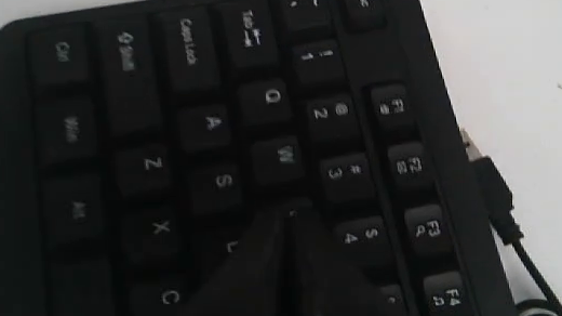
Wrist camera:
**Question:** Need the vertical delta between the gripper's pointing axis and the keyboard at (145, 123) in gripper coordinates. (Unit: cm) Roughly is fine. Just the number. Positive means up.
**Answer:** 2

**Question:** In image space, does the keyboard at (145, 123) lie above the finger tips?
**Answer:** yes

